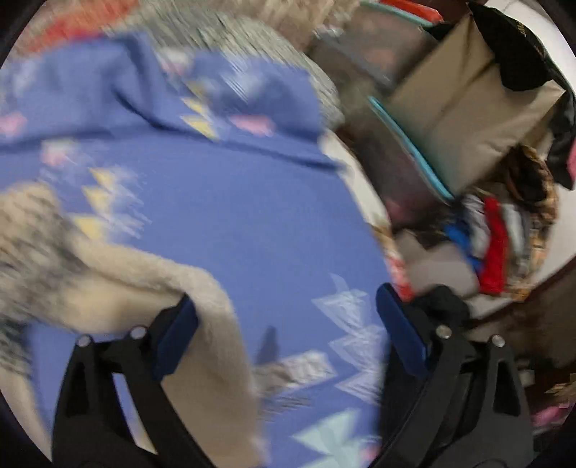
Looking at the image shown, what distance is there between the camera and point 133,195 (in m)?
0.236

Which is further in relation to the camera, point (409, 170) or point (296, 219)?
point (409, 170)

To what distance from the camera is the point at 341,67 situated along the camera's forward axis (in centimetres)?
66.4

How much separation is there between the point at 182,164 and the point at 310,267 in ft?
0.813

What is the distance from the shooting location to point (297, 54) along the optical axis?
1.479ft

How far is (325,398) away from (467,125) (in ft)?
1.894

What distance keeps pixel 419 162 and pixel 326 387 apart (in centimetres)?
48.6

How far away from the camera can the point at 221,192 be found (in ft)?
1.022

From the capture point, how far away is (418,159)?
444mm

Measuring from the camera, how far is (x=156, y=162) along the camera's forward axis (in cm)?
28.0

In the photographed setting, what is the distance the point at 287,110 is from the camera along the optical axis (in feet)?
1.314

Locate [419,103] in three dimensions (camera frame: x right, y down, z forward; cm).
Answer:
(32.5, -31.7, 42.6)

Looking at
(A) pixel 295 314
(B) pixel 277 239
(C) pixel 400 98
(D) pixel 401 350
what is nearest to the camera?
(D) pixel 401 350

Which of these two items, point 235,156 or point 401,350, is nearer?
point 401,350

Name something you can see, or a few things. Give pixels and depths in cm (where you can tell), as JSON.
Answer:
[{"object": "blue sheet", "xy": [252, 216], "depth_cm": 31.5}, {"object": "teal-edged bag", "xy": [403, 151], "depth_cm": 48.3}, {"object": "tan box", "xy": [468, 108]}, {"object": "sweater", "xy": [108, 288]}]

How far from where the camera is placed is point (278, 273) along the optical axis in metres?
0.285

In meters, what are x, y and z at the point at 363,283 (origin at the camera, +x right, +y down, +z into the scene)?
(0.120, 0.090, 0.349)

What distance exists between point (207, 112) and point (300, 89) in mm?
199
